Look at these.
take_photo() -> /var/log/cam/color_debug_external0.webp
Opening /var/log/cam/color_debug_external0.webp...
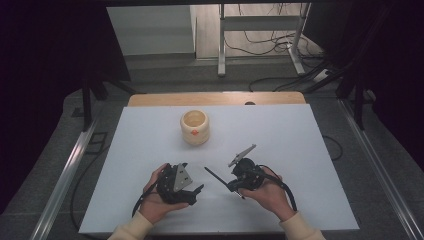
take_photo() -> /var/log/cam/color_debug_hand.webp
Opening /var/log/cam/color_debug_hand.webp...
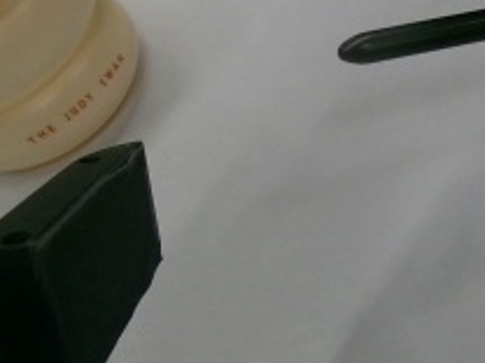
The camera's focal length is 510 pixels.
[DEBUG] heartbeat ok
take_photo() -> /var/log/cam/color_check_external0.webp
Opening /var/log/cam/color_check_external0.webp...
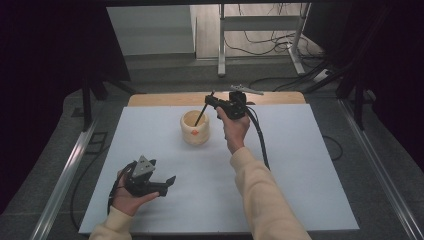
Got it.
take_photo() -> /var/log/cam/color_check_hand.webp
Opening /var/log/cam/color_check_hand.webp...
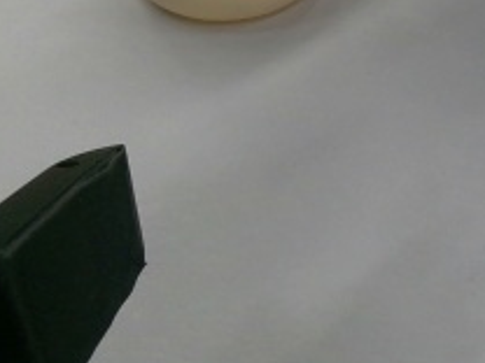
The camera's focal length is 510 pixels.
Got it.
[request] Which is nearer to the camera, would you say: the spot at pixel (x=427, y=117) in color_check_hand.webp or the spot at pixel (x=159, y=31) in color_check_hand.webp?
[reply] the spot at pixel (x=427, y=117) in color_check_hand.webp
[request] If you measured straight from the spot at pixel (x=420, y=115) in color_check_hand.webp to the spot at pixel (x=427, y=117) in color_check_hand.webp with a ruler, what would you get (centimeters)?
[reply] roughly 0.3 cm
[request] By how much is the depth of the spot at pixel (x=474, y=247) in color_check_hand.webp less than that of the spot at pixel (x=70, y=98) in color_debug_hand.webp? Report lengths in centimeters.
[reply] 5.7 cm
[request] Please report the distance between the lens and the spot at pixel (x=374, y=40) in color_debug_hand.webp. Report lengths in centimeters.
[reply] roughly 11.8 cm
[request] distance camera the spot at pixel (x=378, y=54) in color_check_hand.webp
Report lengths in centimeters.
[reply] roughly 22.8 cm
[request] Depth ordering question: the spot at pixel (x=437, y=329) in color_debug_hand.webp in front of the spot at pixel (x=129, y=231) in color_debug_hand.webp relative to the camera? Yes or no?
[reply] no
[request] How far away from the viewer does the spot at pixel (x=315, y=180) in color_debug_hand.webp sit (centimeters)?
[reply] roughly 18.5 cm
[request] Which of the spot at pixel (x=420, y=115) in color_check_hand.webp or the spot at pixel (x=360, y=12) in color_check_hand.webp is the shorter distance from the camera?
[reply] the spot at pixel (x=420, y=115) in color_check_hand.webp
